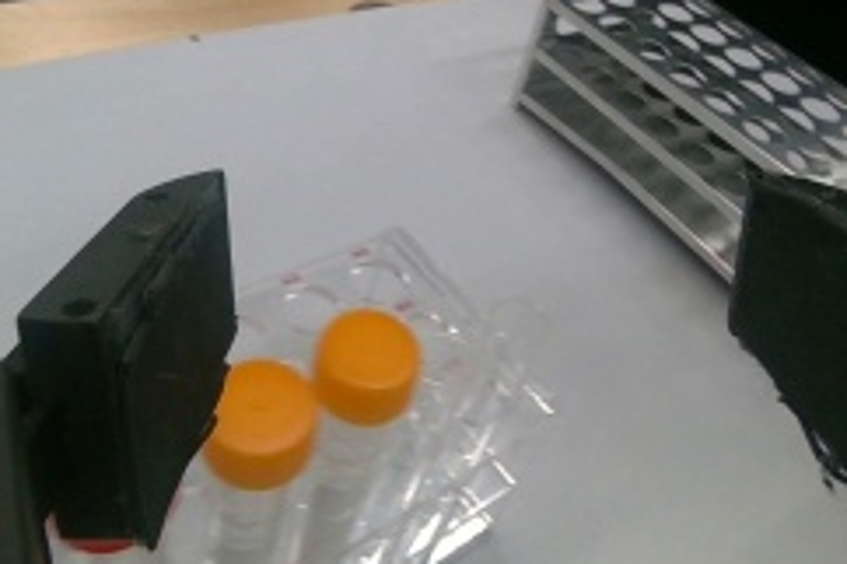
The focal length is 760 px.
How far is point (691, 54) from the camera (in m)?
0.378
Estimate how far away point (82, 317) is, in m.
0.068
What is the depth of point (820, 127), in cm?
35.0
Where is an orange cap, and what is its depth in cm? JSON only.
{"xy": [365, 359], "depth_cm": 14.5}
